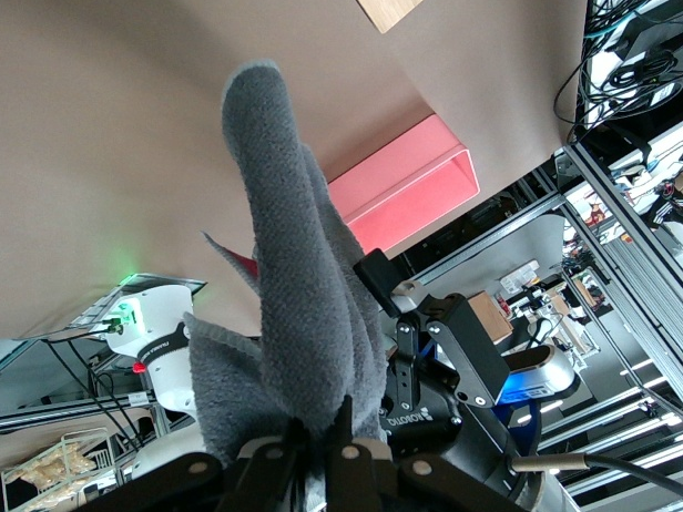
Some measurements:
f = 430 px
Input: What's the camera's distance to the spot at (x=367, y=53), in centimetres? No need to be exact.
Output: 62 centimetres
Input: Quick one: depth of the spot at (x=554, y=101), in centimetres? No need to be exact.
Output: 101 centimetres
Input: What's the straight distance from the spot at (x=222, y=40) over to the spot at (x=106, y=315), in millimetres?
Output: 680 millimetres
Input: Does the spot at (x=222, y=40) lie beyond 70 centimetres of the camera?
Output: no
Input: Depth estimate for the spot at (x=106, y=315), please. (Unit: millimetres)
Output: 928 millimetres
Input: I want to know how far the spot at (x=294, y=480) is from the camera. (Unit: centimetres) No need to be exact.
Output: 11 centimetres
